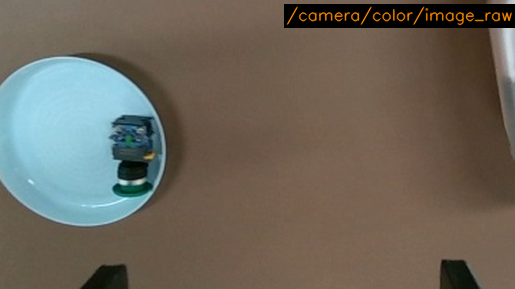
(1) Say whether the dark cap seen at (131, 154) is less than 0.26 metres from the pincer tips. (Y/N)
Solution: N
